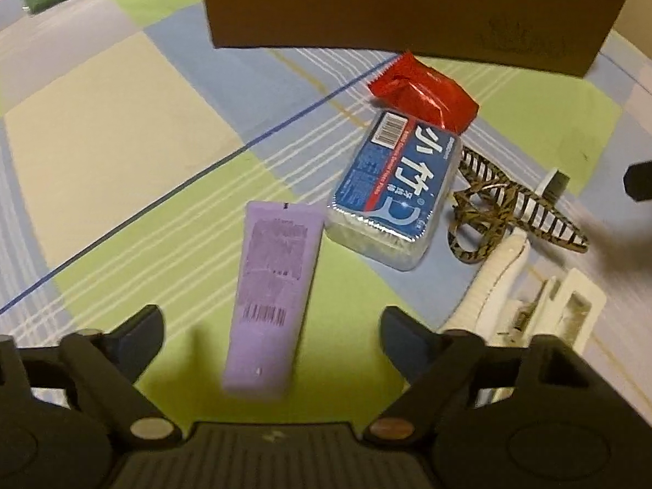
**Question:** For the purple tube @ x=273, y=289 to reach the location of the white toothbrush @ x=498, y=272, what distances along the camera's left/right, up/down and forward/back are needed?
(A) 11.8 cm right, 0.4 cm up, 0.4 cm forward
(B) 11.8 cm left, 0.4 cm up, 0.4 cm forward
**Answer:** A

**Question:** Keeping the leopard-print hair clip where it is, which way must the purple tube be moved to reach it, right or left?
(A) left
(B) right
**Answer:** B

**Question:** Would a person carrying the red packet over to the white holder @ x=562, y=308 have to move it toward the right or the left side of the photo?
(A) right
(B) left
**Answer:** A

